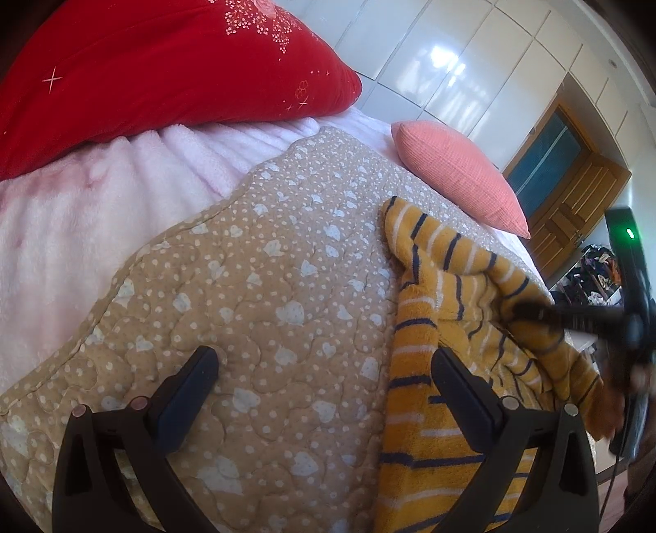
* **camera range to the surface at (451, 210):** 42.9 cm
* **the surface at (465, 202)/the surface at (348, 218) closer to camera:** The surface at (348, 218)
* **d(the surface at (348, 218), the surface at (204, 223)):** 14.0 cm
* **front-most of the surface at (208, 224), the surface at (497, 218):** The surface at (208, 224)
